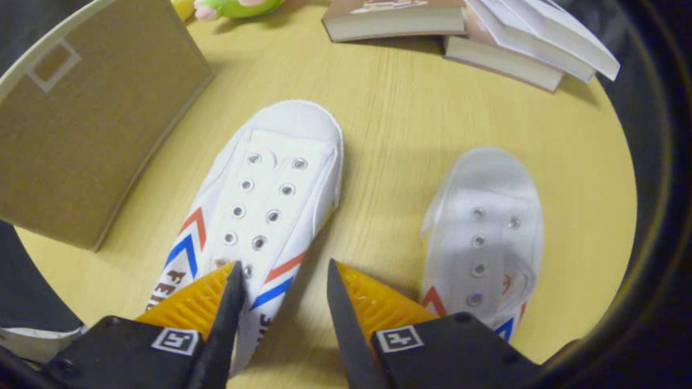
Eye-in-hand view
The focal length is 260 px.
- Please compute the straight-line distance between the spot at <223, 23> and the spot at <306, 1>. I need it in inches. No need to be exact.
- About 6 inches.
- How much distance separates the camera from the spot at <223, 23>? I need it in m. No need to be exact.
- About 0.32 meters.
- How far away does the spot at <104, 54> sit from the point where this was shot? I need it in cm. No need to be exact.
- About 11 centimeters.
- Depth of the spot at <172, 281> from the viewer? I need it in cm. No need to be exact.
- About 13 centimeters.
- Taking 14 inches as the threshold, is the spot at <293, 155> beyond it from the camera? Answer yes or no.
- No.
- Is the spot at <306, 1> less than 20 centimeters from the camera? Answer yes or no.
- No.
